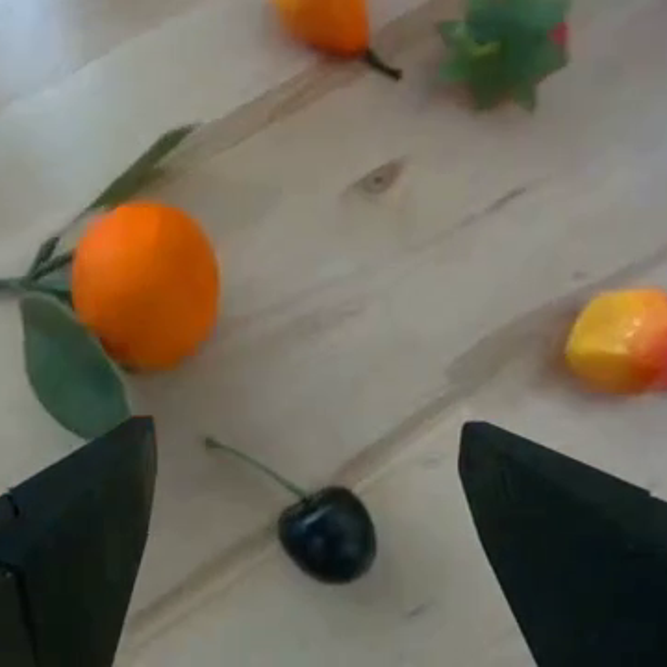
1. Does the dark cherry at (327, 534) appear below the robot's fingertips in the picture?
yes
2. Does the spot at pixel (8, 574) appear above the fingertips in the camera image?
no
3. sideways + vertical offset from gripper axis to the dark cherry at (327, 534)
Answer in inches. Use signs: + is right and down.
0.3, 1.7
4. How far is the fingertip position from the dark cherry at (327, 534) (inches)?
2.0
